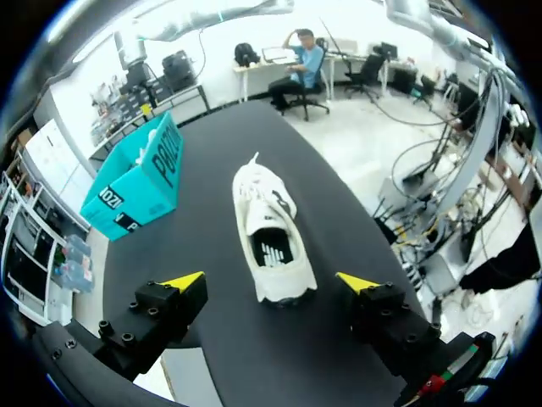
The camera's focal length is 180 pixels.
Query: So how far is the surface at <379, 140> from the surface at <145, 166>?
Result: ~2115 millimeters.
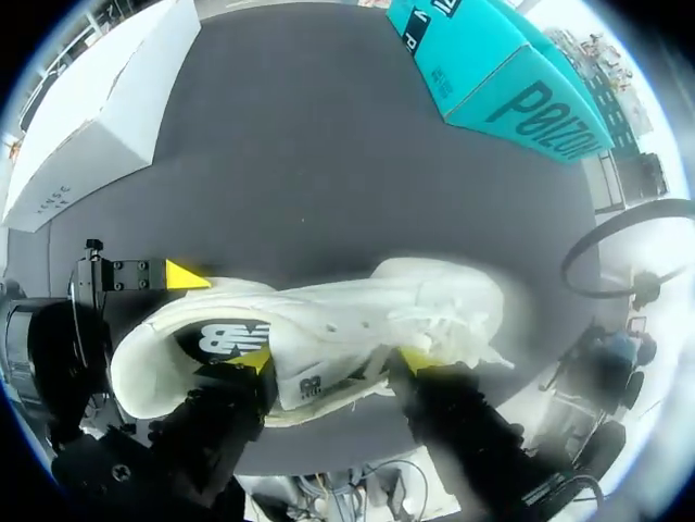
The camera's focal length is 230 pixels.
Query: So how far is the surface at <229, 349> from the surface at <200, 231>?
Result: ~105 millimeters.
